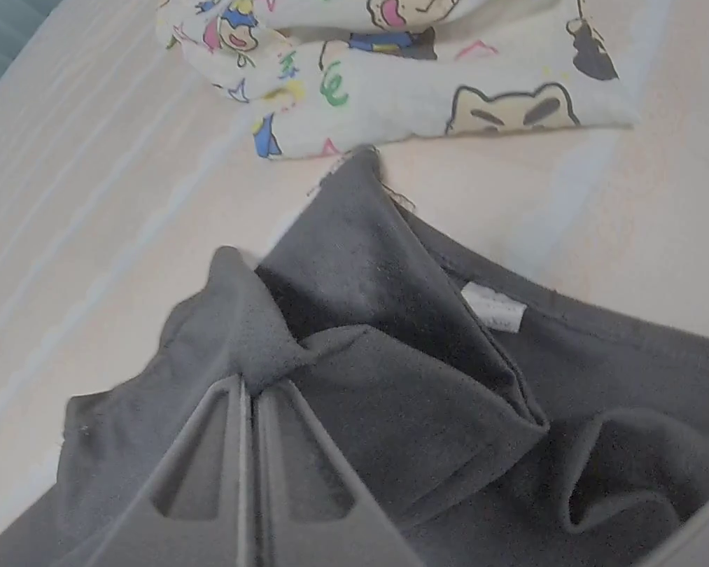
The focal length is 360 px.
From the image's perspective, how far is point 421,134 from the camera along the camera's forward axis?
0.445ft

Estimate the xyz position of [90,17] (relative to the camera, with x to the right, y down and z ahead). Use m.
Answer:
(-0.404, -0.416, 0.369)

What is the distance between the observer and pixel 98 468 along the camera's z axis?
13.4cm

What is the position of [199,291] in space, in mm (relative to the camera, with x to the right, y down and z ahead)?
(-71, 6, 161)

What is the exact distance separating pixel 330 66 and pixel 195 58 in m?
0.13

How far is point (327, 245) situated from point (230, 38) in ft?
0.43

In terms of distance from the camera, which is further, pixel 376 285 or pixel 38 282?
pixel 38 282

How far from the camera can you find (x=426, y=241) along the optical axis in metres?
0.14

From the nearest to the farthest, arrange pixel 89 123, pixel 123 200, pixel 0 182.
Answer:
pixel 123 200 → pixel 89 123 → pixel 0 182

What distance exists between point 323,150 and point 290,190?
0.082ft

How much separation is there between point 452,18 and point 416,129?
0.05m

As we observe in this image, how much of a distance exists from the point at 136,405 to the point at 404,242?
13.0 cm

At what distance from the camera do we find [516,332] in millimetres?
116

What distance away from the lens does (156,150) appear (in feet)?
0.67

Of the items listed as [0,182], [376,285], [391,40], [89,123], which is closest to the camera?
[376,285]

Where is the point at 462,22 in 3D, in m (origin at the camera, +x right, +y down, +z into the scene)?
(0.054, -0.107, 0.134)

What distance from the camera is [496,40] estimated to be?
0.451ft

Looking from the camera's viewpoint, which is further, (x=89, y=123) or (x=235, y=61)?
(x=89, y=123)

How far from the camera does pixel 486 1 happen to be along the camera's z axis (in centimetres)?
12.2

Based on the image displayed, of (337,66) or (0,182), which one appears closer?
(337,66)

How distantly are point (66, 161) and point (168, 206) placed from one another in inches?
7.09

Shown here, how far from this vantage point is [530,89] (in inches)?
4.52

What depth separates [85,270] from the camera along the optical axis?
198mm
